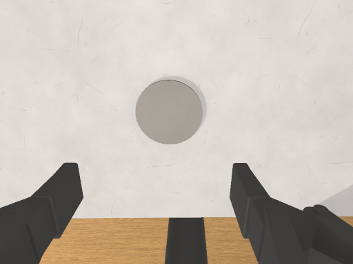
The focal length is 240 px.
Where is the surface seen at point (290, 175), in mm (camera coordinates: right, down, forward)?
(168, 64, 346)

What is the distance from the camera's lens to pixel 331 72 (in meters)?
0.29

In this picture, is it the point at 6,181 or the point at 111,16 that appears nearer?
the point at 111,16

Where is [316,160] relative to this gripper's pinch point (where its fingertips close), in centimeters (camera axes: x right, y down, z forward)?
(20.8, 1.6, 21.8)

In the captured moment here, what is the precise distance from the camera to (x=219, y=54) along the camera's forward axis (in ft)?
0.93

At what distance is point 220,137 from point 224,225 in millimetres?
1103

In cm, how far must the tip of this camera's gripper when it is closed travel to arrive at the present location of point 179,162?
22.9

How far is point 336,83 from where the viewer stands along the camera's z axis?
29.2 centimetres

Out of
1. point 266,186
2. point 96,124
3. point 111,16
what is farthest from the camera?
point 266,186

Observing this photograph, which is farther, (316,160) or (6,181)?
(6,181)

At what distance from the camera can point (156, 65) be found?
292 millimetres

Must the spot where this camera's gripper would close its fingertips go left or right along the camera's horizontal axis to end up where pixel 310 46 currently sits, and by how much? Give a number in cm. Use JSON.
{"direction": "right", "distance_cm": 16.6}

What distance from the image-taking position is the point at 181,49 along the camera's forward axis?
0.28 m

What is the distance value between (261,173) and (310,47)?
0.18 metres

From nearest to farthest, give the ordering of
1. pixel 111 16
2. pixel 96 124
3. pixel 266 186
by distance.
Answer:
pixel 111 16
pixel 96 124
pixel 266 186

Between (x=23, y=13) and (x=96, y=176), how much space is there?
0.23 m

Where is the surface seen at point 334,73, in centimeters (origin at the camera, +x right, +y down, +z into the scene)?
(19.3, -7.2, 28.7)

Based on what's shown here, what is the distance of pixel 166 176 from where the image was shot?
0.35 metres

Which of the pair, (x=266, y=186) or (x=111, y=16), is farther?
(x=266, y=186)

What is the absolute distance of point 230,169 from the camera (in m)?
0.35

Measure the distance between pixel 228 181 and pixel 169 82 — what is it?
17.1 centimetres

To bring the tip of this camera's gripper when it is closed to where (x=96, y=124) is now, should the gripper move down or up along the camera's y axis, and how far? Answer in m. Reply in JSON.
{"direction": "up", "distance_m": 0.035}

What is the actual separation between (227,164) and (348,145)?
0.17m

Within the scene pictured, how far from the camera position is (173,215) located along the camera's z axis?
38.4 centimetres

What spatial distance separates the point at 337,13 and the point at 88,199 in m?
0.42

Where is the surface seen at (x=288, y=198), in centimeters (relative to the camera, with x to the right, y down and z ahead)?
(17.2, 10.3, 36.3)

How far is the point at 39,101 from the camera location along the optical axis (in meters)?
0.32
